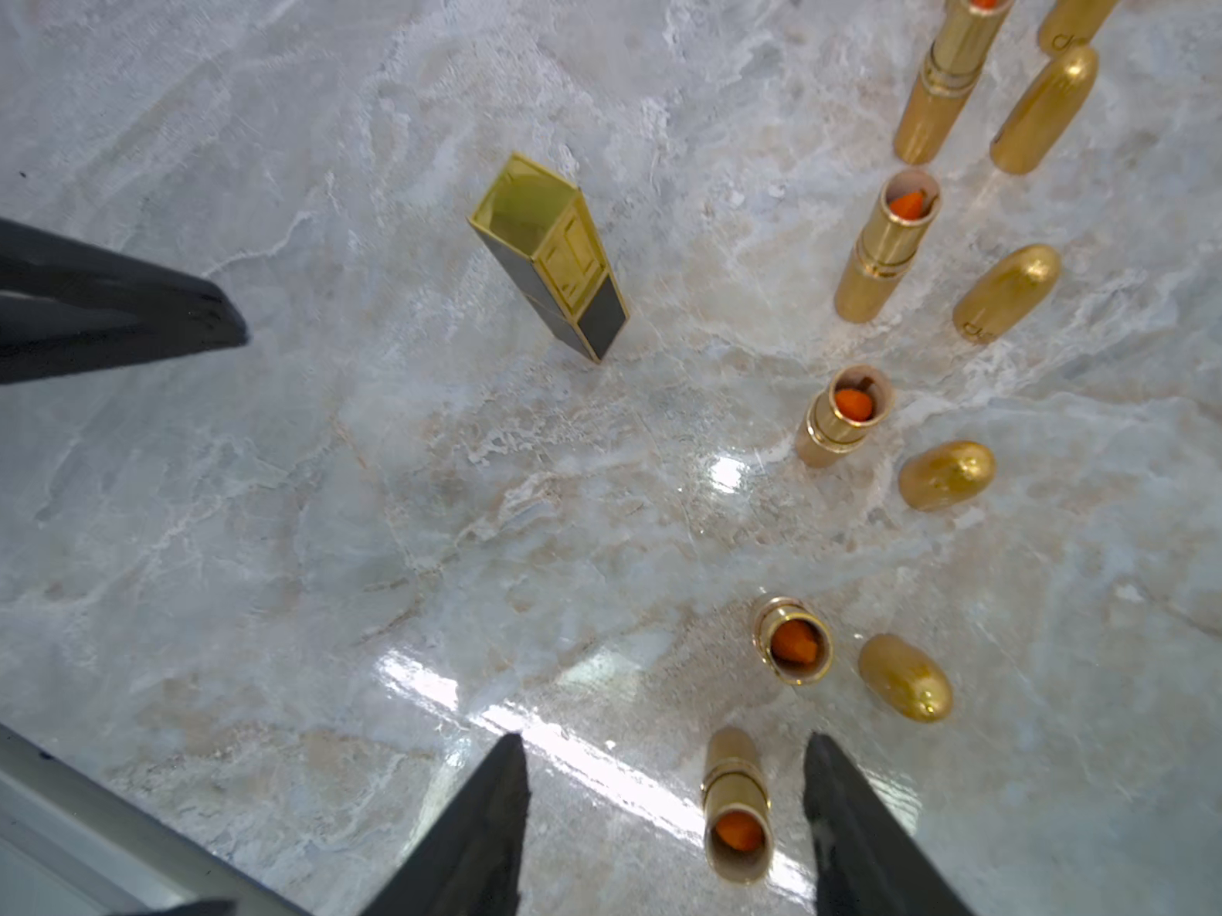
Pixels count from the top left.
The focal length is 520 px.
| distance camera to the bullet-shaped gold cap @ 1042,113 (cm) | 18.0 |
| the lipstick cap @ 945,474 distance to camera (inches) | 6.2 |
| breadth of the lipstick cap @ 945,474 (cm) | 1.7 |
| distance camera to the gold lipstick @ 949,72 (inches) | 6.7 |
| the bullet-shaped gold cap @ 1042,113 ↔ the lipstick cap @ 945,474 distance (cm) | 12.8 |
